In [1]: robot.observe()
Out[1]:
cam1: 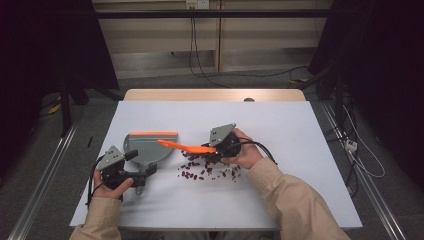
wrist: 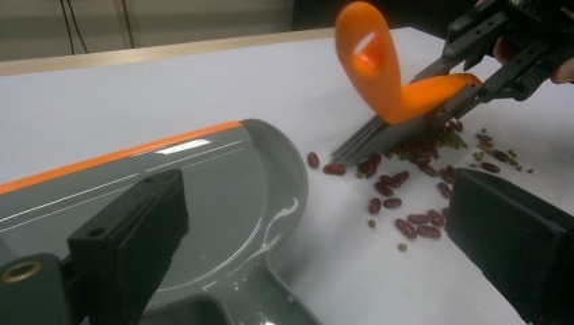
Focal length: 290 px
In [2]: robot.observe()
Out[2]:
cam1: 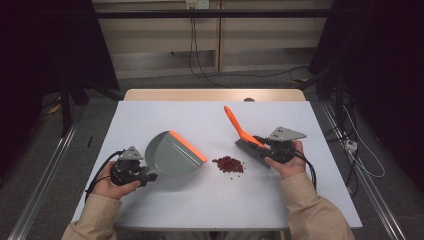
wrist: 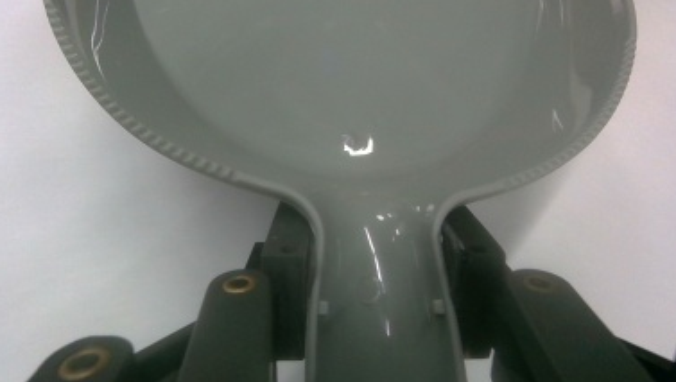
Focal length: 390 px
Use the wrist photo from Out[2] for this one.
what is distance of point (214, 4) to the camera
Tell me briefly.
Roughly 0.130 metres from the viewpoint.
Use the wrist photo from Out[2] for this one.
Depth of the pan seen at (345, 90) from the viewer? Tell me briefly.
Roughly 0.126 metres.
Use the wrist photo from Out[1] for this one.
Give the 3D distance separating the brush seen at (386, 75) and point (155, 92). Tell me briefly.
I'd say 0.233 metres.
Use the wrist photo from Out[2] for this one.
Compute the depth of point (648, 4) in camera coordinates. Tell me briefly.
Around 0.236 metres.
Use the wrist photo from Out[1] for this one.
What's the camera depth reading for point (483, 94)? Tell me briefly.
Approximately 0.208 metres.
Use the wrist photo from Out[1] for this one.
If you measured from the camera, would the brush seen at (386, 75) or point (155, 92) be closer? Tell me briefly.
The brush seen at (386, 75) is closer to the camera.
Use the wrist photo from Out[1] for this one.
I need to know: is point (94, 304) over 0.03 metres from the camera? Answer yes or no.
Yes.
